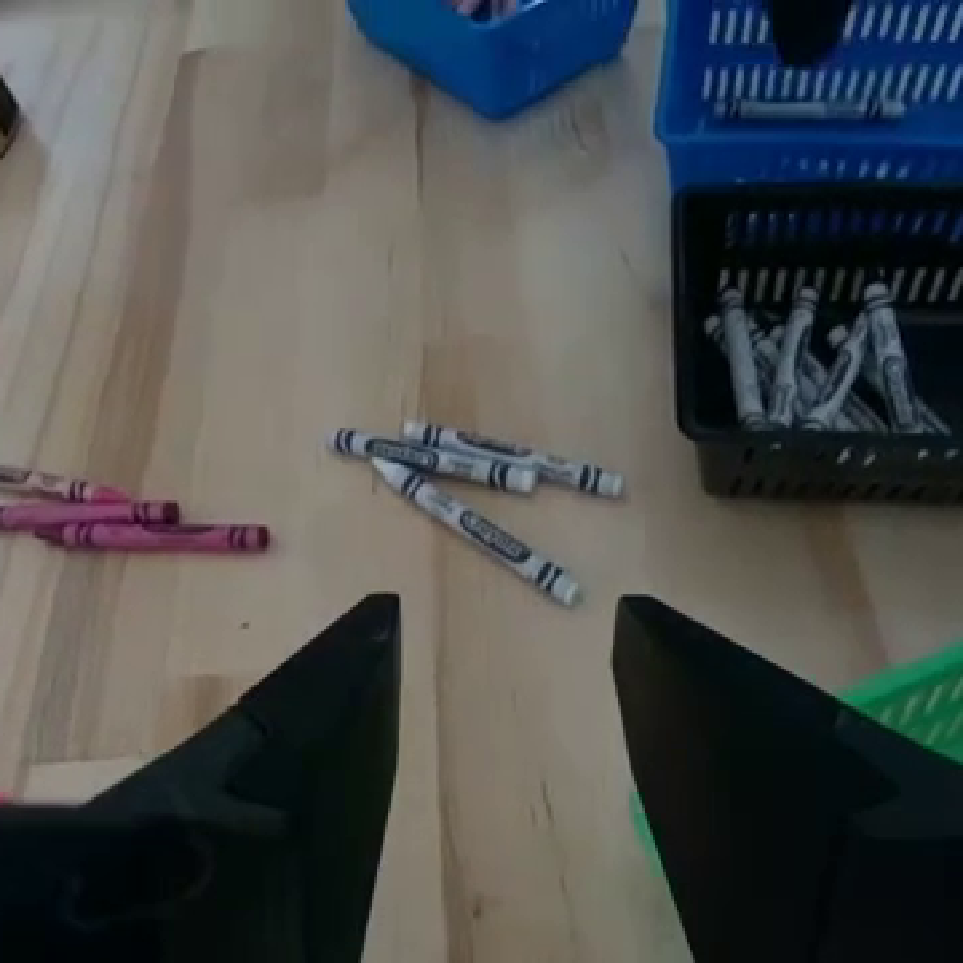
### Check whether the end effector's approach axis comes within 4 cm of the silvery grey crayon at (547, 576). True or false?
False

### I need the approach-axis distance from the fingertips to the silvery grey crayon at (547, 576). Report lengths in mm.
160 mm ahead.

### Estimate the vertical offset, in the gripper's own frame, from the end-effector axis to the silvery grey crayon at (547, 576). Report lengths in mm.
Shift 68 mm down.

